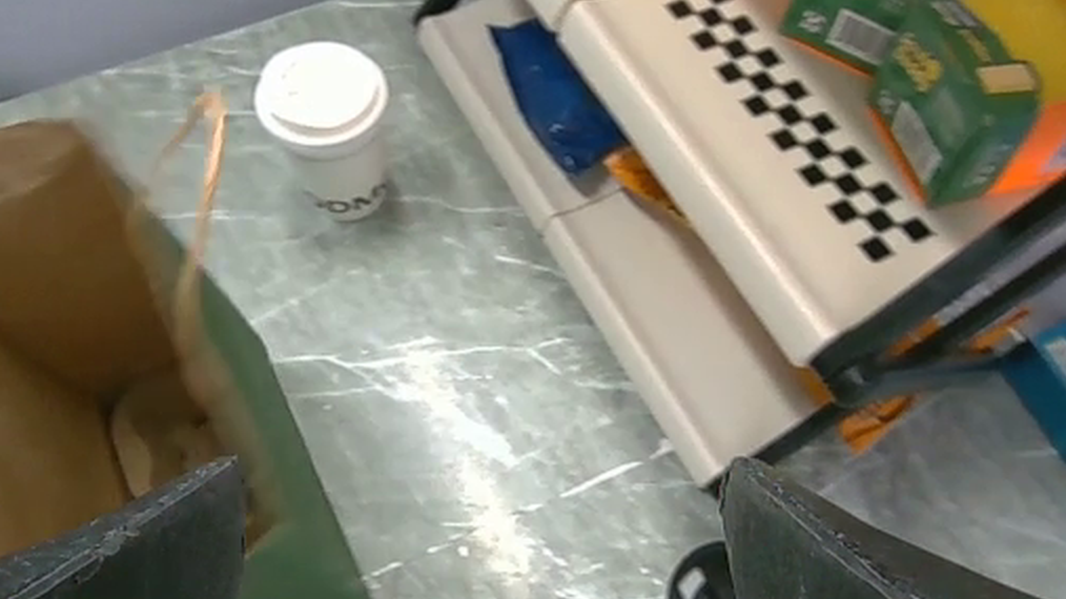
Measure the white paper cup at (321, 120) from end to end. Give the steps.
Actual span ≈ 12.0 cm
Edge pixels: (321, 43), (321, 209)
Apparent span = 209 − 43 = 166 px
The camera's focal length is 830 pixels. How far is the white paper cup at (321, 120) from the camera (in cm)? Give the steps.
Depth = focal length × actual span ÷ apparent span = 830 × 12.0 ÷ 166 = 60.0 cm
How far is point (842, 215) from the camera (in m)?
0.39
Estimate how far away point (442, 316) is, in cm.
62.6
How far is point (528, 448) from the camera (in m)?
0.58
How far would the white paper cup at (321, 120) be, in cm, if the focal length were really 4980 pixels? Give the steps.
Depth = focal length × actual span ÷ apparent span = 4980 × 12.0 ÷ 166 = 360.0 cm
